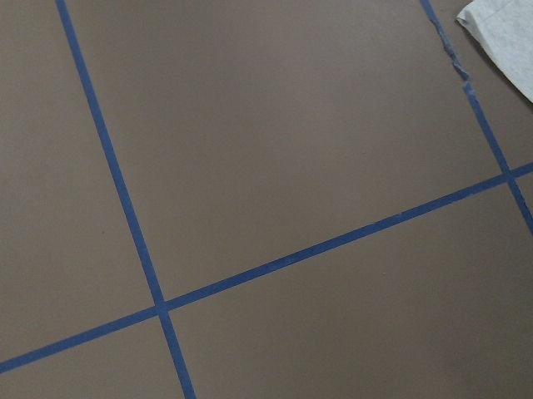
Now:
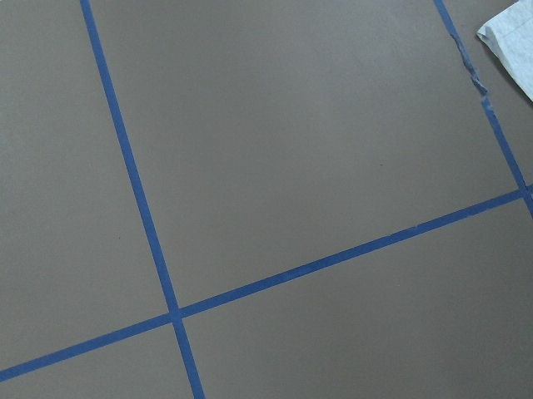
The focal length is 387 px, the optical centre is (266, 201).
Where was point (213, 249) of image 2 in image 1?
[198, 241]
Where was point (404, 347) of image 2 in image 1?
[390, 333]
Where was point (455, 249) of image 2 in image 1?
[440, 235]
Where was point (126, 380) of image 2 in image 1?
[114, 374]
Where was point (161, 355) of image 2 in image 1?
[149, 348]
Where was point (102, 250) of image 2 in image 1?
[86, 245]
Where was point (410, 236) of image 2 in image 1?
[395, 223]
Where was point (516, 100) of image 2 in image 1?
[498, 85]
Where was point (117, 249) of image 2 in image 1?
[101, 244]
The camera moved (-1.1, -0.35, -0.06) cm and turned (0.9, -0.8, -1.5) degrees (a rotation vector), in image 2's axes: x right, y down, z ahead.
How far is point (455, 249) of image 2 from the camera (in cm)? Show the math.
Same point in image 1: (440, 235)
Lens distortion: small
Corrected for the turn = (440, 235) rotated by (-0.9, 0.8, 1.5) degrees = (446, 246)
Parallax in x = 446 - 455 = -9 px, too small to triangulate
Estimated depth ≈ 41.4 cm
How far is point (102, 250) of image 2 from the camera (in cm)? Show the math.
Same point in image 1: (86, 245)
Lens distortion: small
Corrected for the turn = (86, 245) rotated by (-0.9, 0.8, 1.5) degrees = (91, 246)
Parallax in x = 91 - 102 = -11 px
Pixels from centre = 91 - 266 = -175 px
Depth = (focal length · move right - pixels from centre · move ahead) / parallax = (387 · (-1.1) - (-175) · (-0.06)) / (-11) = (-425.7 - 10.5) / (-11) = -436.2 / (-11) = 39.7 cm
